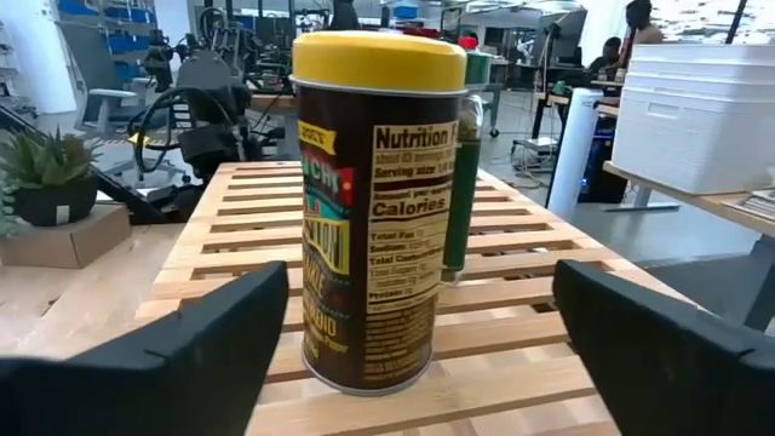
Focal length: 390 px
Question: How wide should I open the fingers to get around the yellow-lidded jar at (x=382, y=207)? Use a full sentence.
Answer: The physical width of the yellow-lidded jar at (x=382, y=207) comes out to 0.044 meters.

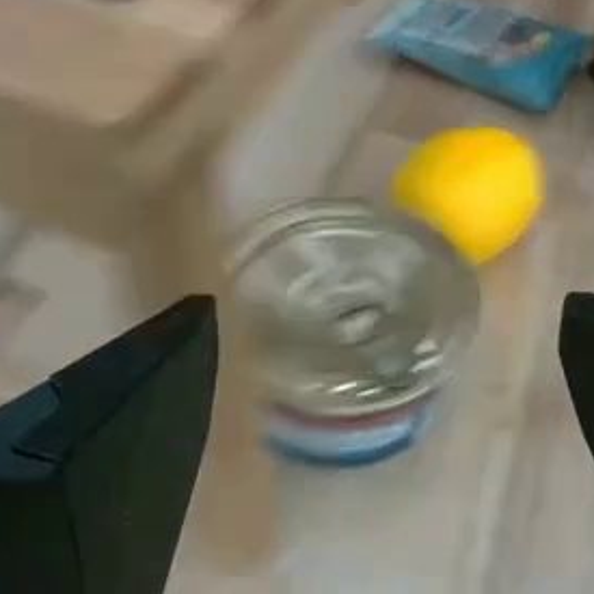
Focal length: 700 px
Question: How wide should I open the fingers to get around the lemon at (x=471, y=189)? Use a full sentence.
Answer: The physical width of the lemon at (x=471, y=189) comes out to 0.053 meters.

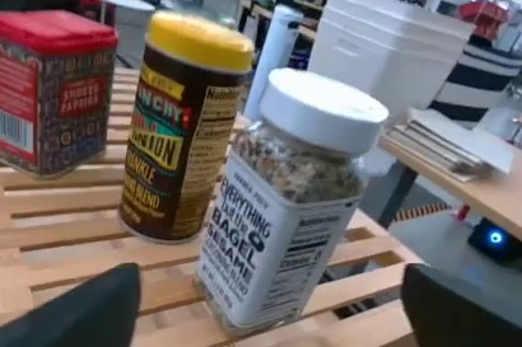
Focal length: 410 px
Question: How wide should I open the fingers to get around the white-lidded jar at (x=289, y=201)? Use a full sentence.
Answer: The physical width of the white-lidded jar at (x=289, y=201) comes out to 0.053 meters.

